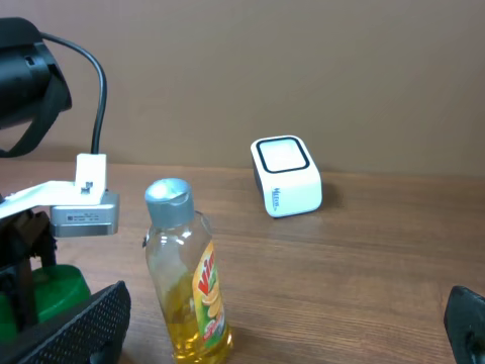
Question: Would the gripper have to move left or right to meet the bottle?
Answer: left

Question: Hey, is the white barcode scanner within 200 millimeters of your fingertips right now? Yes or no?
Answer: no

